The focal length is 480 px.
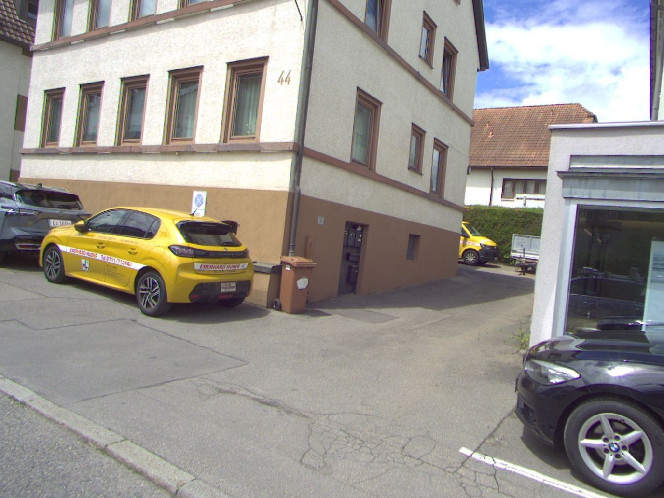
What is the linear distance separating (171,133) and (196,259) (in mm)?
4970

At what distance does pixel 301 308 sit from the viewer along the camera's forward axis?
27.1 feet

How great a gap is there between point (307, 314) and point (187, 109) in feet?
18.2

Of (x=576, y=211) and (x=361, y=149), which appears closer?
(x=576, y=211)

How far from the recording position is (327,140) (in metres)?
9.39

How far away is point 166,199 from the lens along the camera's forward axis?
1048cm

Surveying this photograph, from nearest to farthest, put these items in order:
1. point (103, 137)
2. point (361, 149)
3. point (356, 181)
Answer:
point (356, 181)
point (361, 149)
point (103, 137)

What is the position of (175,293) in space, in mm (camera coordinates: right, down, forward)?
(-2131, 585, 6664)

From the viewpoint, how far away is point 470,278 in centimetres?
1614

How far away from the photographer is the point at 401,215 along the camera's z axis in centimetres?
1225

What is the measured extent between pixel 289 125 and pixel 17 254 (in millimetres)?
5569

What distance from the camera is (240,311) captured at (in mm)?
7933

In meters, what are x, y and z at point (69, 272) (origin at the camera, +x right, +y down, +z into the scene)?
(-4.23, 0.37, 7.96)

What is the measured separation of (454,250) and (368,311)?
283 inches

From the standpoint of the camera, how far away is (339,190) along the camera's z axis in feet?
32.4

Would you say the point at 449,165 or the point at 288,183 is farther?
the point at 449,165

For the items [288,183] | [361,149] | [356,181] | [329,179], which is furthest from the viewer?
[361,149]

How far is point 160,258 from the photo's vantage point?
6779mm

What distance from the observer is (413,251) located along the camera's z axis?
43.6 feet

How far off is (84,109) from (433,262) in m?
10.4

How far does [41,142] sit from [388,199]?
993 cm

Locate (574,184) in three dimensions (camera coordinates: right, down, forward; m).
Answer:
(2.75, -0.70, 5.24)

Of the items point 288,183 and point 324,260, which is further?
point 324,260
